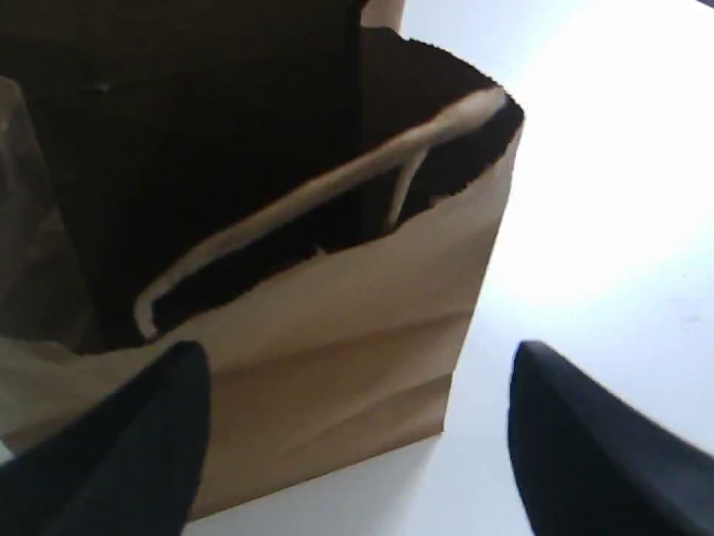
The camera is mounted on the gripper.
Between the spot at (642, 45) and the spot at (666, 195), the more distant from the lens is the spot at (642, 45).
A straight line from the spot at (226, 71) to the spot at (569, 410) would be 277 millimeters long.
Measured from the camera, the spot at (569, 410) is 92 millimeters away.
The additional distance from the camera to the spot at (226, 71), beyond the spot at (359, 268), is 125 millimeters.
